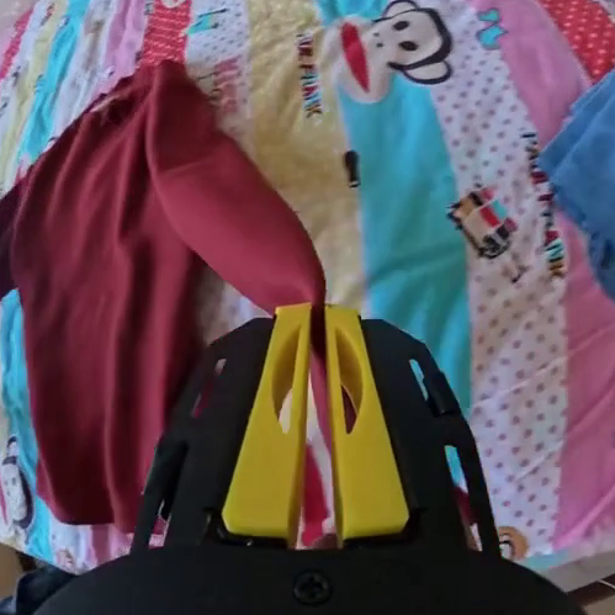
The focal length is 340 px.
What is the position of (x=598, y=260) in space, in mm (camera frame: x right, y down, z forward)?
(302, -51, 281)

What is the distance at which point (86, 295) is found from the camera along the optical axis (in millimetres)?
440

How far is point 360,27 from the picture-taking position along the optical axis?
0.39 metres

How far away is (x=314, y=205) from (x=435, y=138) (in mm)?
156

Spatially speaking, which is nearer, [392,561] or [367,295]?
[392,561]

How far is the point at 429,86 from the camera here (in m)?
0.35

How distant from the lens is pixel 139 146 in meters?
0.42

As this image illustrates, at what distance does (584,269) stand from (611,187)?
9.6cm

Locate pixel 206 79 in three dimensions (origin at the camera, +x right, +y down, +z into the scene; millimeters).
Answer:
(-149, -336, 435)

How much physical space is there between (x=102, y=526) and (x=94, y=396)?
194 millimetres

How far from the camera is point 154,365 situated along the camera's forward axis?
1.258 ft

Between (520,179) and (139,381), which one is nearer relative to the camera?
(520,179)

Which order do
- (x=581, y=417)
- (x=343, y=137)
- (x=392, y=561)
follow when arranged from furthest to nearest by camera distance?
(x=343, y=137) > (x=581, y=417) > (x=392, y=561)

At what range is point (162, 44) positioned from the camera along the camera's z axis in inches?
19.06

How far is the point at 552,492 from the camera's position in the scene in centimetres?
27.4

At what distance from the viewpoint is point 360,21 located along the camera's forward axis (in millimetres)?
391

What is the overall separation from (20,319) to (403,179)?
0.65 meters

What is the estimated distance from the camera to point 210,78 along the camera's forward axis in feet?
1.42

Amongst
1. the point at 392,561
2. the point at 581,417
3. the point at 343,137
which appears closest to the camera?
the point at 392,561

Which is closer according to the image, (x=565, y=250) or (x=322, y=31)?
(x=565, y=250)

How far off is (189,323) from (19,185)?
512mm

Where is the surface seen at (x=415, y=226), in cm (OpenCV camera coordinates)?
(11.1, -8.4, 34.0)

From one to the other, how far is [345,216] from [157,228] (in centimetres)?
23.7
